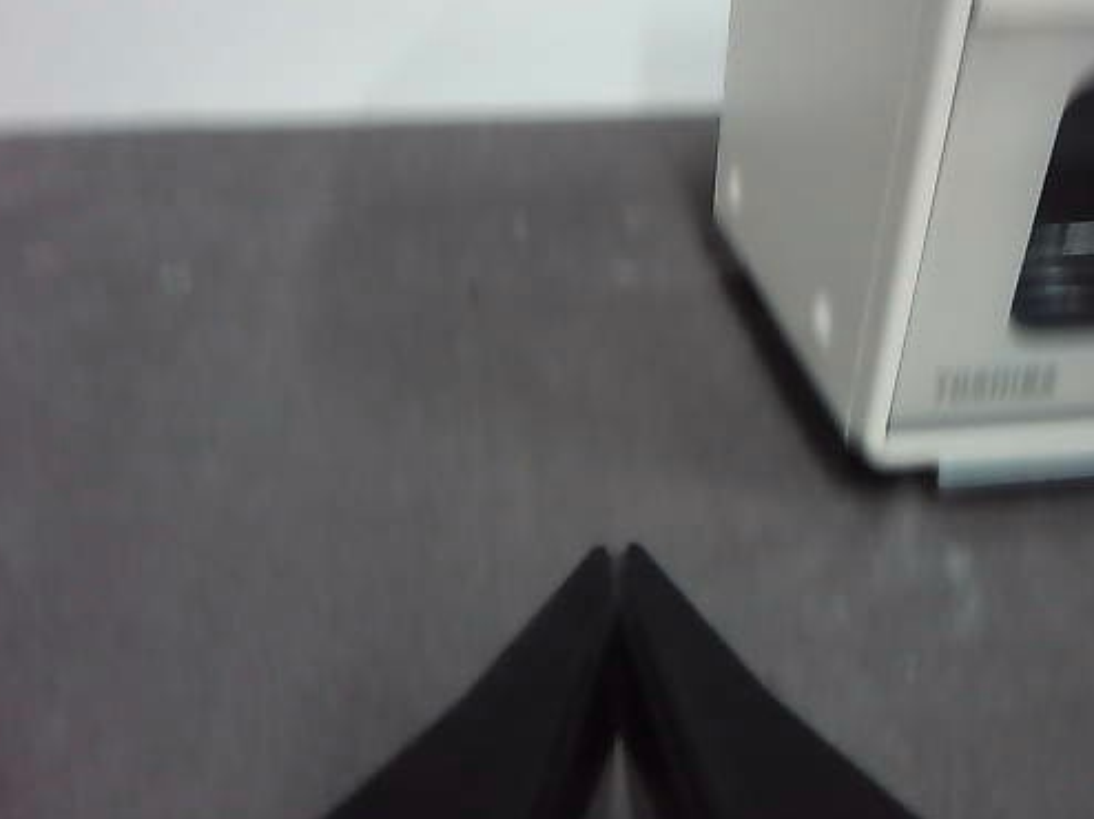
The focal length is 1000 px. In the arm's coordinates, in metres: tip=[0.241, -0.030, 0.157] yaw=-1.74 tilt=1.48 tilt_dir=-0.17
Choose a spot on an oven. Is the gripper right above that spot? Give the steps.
Oven: pixel (935, 195)
Spot straight below the gripper: below the image
Error right in the image ≈ 0.088 m
Error up in the image ≈ 0.172 m
Image right, in the arm's axes = (cos(yaw), sin(yaw)) = (cos(-1.74), sin(-1.74)) = (-0.168, -0.986)
Image up, in the arm's axes = (-sin(yaw), cos(yaw)) = (0.986, -0.168)
Move = error right × image right + error up × image up = 0.088 × (-0.168, -0.986) + 0.172 × (0.986, -0.168) = (0.155, -0.116) m
Target = tip + move = (0.241, -0.030) + (0.155, -0.116) = (0.396, -0.146) m
Distance to move = √(0.155² + (-0.116)²) = 0.194 m
Lined up (within 0.02 m)? 0.194 ≥ 0.02, so no
